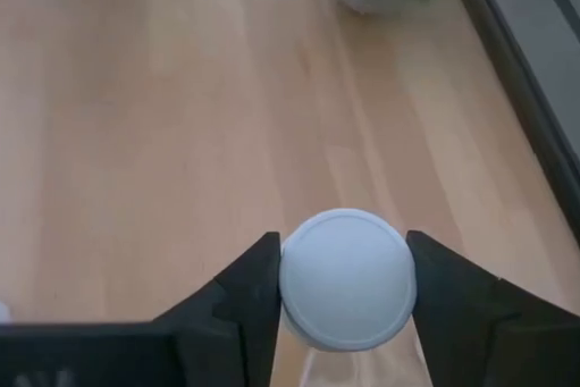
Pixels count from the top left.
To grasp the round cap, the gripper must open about 34mm.
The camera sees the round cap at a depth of 96mm.
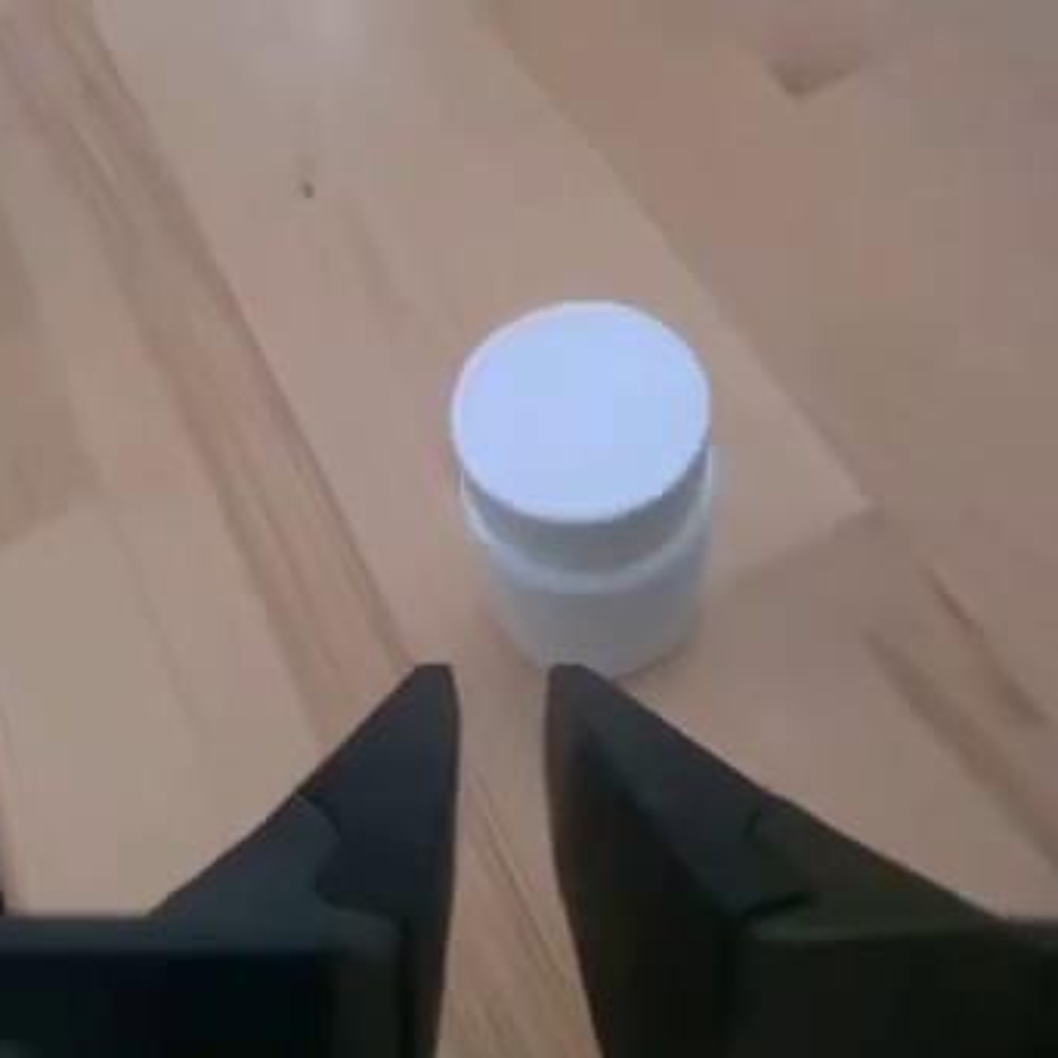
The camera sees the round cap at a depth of 139mm.
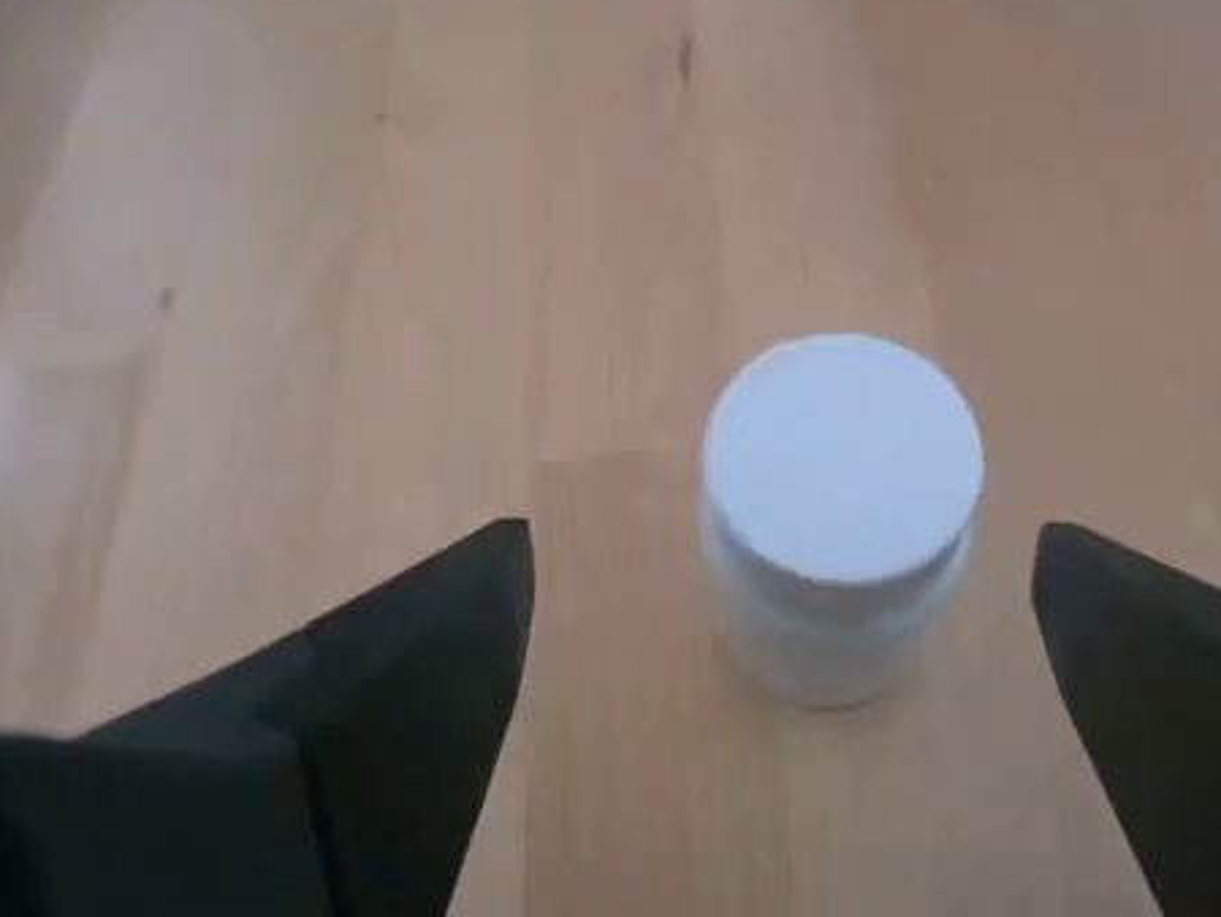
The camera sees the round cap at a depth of 112mm.
